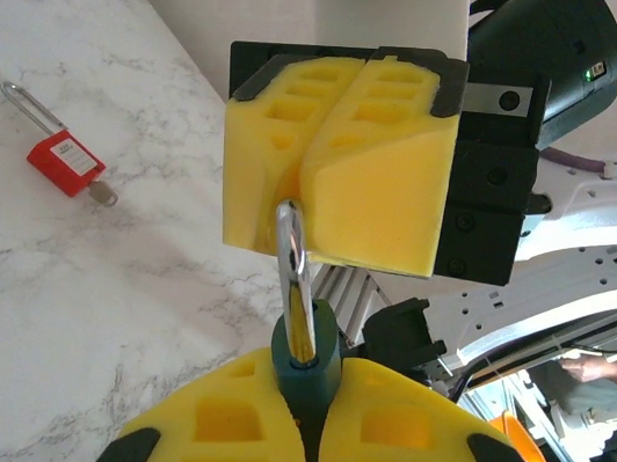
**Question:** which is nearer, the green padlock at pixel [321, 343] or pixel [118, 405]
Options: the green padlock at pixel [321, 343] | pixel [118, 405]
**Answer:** the green padlock at pixel [321, 343]

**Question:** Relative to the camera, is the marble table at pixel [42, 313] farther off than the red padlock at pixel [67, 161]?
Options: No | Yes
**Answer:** No

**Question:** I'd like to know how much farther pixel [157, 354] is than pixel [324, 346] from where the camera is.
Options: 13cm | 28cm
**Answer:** 28cm

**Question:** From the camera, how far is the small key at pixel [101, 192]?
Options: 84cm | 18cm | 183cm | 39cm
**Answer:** 39cm

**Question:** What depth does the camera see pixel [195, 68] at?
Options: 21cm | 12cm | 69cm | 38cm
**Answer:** 69cm

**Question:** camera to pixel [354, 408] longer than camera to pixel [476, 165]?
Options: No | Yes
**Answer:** No

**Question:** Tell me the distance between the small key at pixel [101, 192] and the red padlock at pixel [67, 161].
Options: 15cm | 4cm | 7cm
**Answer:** 4cm

